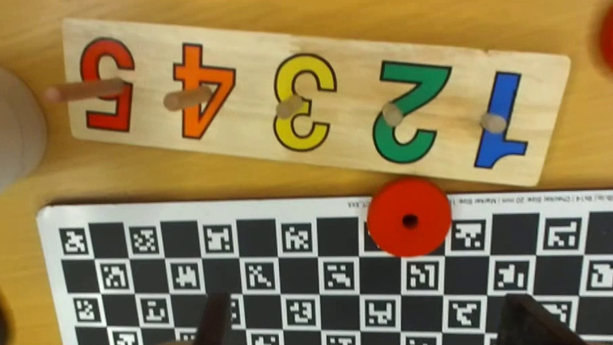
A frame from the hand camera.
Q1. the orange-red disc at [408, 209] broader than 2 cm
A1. Yes

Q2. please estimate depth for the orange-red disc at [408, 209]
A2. About 22.4 cm from the camera.

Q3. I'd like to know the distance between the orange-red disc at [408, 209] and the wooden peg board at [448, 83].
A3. It's about 5.5 cm.

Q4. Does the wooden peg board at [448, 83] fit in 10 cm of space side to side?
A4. Yes

